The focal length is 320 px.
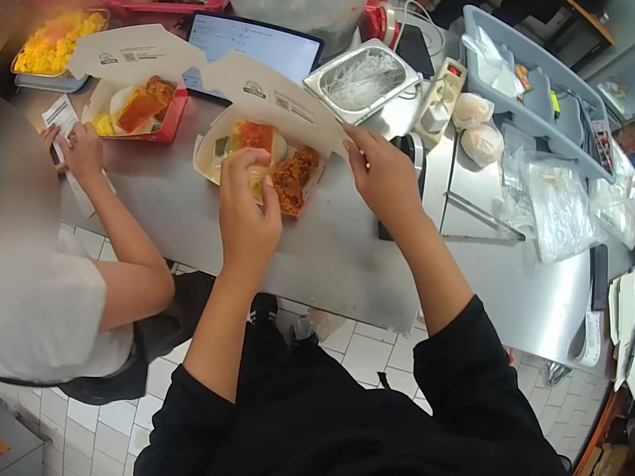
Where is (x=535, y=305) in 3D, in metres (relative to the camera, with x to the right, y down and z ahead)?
(0.486, 0.135, 0.569)

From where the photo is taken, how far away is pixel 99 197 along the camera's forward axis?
1.309 feet

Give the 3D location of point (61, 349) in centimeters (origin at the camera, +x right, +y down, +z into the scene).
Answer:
(-22.6, 9.7, 20.3)

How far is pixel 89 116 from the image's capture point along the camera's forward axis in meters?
0.454

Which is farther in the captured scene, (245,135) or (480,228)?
(480,228)

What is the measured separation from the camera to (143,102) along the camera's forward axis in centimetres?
46.7

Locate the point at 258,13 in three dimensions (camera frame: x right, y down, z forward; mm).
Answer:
(-92, -417, 476)

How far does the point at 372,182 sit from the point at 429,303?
157 mm

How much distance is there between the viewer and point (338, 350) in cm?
132.9

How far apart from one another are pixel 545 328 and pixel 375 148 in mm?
582

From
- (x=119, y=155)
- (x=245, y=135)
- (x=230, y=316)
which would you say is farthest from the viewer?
(x=119, y=155)

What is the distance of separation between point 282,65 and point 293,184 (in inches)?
8.26

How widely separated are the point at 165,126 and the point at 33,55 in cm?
47.7

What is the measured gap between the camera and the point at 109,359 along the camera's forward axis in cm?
37.8

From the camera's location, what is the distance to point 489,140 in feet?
1.757

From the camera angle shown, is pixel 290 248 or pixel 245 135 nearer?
pixel 245 135

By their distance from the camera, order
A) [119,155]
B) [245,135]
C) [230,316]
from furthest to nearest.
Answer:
[119,155]
[245,135]
[230,316]

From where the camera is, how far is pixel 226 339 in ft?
1.059

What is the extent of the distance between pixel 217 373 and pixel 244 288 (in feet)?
0.333

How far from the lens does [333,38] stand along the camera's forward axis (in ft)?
1.643

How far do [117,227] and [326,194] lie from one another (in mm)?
360

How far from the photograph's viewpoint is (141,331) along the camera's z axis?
449 millimetres
